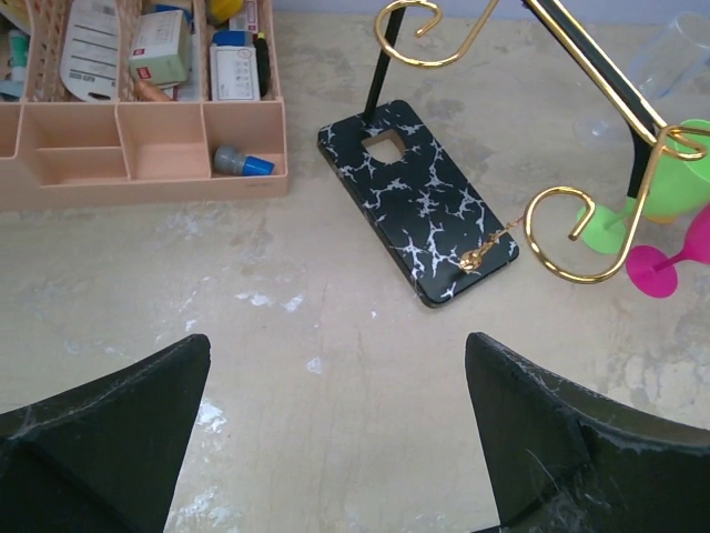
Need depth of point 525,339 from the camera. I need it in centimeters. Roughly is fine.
Approximately 50 cm.

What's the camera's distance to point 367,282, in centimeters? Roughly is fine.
It's roughly 49 cm from the lens.

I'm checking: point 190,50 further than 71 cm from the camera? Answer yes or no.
No

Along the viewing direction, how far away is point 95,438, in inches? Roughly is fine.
It's 3 in away.

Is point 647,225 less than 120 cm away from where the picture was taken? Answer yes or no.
Yes

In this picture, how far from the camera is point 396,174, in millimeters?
Its depth is about 530 mm.

